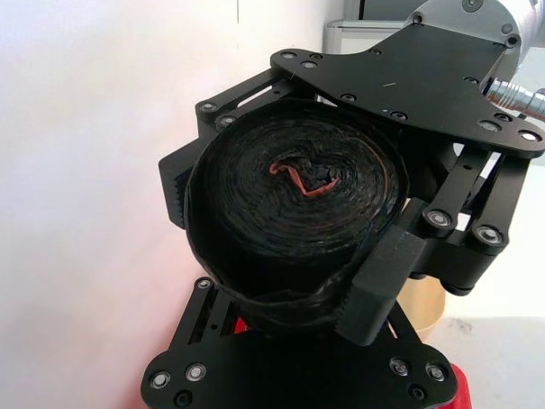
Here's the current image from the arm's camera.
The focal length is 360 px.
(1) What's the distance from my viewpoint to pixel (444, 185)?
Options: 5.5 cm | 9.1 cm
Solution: 9.1 cm
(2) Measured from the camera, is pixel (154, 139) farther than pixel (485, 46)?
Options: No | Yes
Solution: Yes
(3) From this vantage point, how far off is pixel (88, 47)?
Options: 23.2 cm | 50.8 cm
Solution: 23.2 cm
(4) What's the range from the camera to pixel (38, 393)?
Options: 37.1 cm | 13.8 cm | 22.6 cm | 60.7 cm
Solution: 22.6 cm
